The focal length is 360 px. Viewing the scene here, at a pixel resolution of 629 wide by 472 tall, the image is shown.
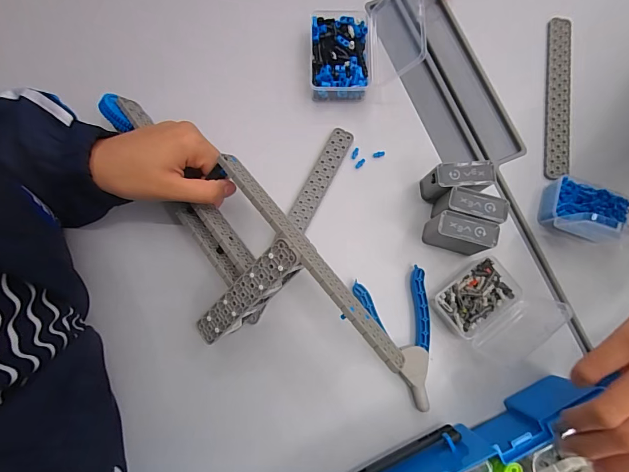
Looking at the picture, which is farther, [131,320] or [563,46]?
[563,46]

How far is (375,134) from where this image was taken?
39.4 cm

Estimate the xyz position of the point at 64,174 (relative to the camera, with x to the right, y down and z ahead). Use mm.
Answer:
(-203, -50, 290)

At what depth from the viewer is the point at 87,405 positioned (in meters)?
0.234

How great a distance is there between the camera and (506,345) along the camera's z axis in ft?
1.161

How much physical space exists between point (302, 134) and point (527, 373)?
342 mm

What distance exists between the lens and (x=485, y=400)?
0.344m

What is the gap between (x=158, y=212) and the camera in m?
0.375

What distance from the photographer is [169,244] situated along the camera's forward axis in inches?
14.50

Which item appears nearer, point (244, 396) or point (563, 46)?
point (244, 396)

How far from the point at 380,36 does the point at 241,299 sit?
0.340m

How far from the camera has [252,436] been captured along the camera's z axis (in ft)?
1.115

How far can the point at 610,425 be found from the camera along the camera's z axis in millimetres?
223

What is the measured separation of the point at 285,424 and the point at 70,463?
0.619 feet

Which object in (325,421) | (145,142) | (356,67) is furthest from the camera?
(356,67)

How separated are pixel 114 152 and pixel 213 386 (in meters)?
0.233

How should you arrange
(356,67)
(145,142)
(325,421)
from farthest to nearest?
(356,67) → (325,421) → (145,142)

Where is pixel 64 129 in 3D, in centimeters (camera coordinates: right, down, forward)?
(-20.7, -8.8, 29.6)

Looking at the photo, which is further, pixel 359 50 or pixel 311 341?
pixel 359 50

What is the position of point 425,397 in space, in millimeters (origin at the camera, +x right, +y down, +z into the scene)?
(104, 151, 335)

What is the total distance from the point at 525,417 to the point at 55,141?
47.5cm

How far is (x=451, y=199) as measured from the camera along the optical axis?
13.18 inches

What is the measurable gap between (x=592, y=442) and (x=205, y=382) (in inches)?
12.31
